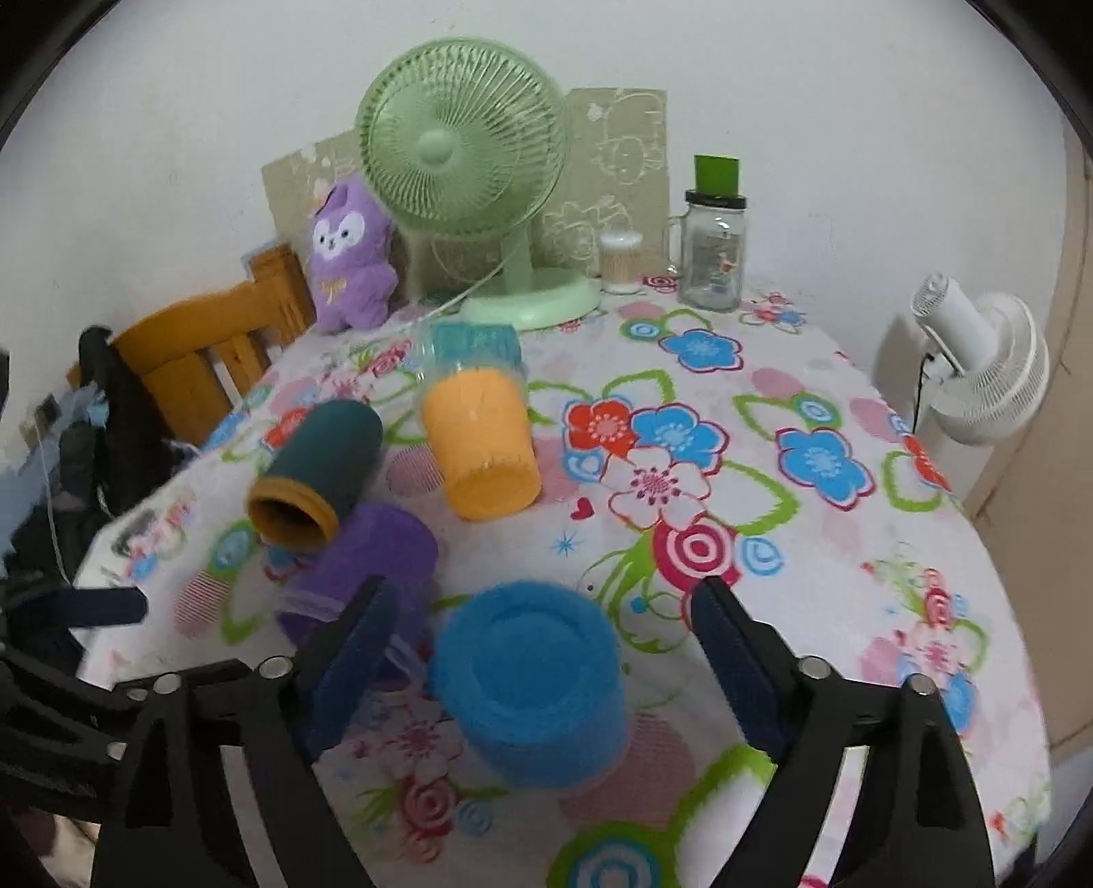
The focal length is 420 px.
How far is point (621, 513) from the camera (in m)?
0.244
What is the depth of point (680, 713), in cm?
15.6
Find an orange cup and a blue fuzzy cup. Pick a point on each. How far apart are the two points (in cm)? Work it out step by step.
Orange cup: at (476, 423), depth ≈ 23.0 cm
Blue fuzzy cup: at (525, 664), depth ≈ 10.8 cm
Gap across the image ≈ 8.5 cm
Depth gap = 23.0 - 10.8 = 12.2 cm
Straight-line distance = sqrt(gap across the image^2 + depth gap^2) = sqrt(8.5^2 + 12.2^2) = 14.9 cm
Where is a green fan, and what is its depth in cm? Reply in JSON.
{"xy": [464, 134], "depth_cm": 26.6}
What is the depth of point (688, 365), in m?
0.359
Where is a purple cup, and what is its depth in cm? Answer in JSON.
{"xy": [381, 537], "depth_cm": 18.0}
